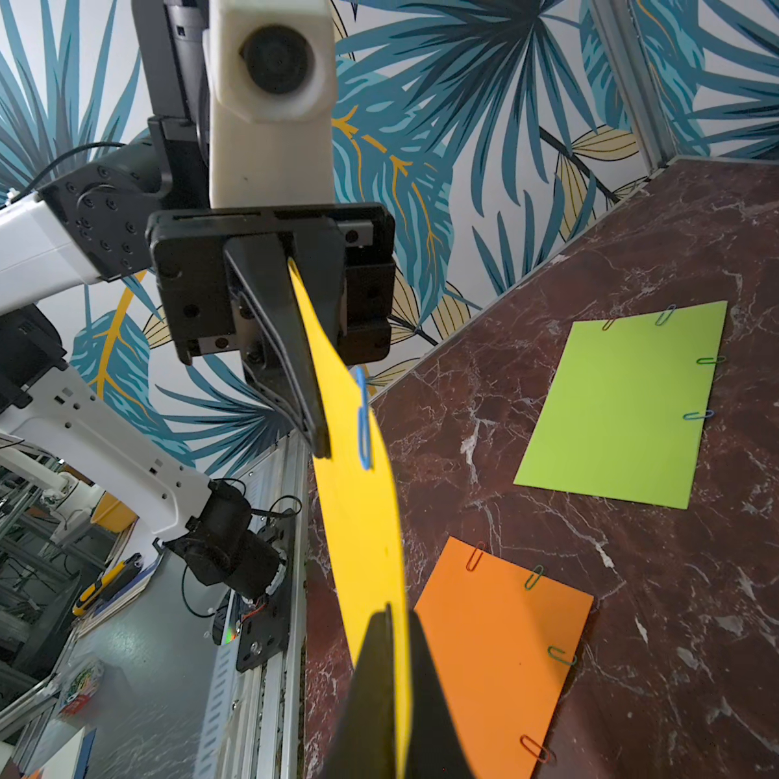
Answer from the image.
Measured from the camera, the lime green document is 39.0 cm away.
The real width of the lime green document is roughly 14.7 cm.
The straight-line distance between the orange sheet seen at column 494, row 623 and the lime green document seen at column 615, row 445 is 17.8 cm.
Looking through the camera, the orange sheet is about 35.2 cm away.
